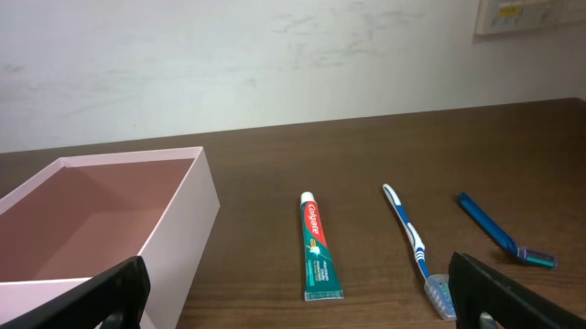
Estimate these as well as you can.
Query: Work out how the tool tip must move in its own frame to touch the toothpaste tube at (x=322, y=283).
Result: Move the gripper 2.9 cm to the right, 14.3 cm down and 13.0 cm forward.
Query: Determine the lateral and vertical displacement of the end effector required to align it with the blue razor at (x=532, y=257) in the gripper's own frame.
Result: The sideways and vertical offset from the gripper's axis to the blue razor at (x=532, y=257) is 22.3 cm to the right and 12.1 cm down.
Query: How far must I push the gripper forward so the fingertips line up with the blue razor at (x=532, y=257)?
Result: That'd be 14.1 cm.
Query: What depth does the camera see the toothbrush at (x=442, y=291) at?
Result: The depth is 8.7 cm.
